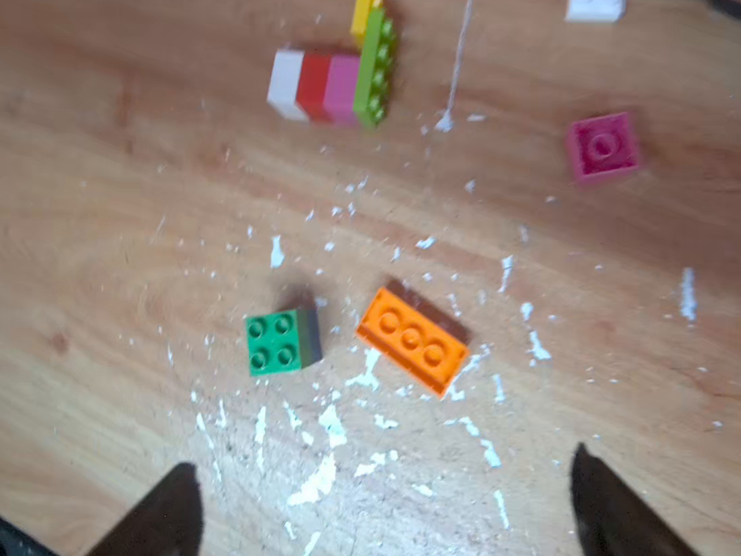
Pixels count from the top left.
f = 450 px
The arm's lateral step to align the jaws with the orange brick at (412, 339) is 1.4 cm to the right.
The fingertips would come level with the orange brick at (412, 339) after a forward move of 16.0 cm.
